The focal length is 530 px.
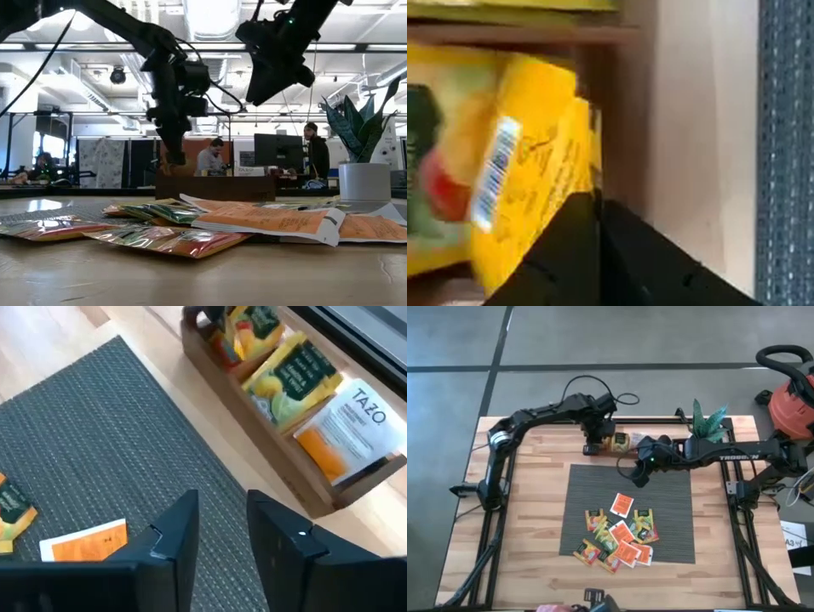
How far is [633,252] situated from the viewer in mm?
82

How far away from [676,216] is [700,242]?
1.4 centimetres

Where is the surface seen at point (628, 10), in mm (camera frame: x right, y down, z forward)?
(6, -49, 182)

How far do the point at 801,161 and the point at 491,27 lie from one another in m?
0.118

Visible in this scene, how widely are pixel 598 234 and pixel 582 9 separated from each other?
96 mm

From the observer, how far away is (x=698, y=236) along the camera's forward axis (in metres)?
0.201

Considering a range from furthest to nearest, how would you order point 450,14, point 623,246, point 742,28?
point 742,28 > point 450,14 > point 623,246

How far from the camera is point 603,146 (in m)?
0.191

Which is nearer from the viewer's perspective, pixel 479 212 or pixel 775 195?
pixel 479 212

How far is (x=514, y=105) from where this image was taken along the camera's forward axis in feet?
0.505

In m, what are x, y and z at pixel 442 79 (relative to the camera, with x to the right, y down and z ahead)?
(-0.051, -0.022, 0.154)

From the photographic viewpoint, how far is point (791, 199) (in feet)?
0.654

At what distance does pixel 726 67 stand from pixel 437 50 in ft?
0.322

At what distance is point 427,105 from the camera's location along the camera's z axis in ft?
0.505

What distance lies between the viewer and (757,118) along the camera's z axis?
0.192 meters

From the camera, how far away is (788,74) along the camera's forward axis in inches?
7.46

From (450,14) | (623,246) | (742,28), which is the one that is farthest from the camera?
(742,28)

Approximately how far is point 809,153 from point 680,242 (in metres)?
0.056

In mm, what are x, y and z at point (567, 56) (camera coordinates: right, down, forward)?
(-14, -32, 171)

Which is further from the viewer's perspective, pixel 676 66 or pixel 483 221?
pixel 676 66

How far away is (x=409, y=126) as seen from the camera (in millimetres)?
153

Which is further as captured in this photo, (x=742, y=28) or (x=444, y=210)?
(x=742, y=28)
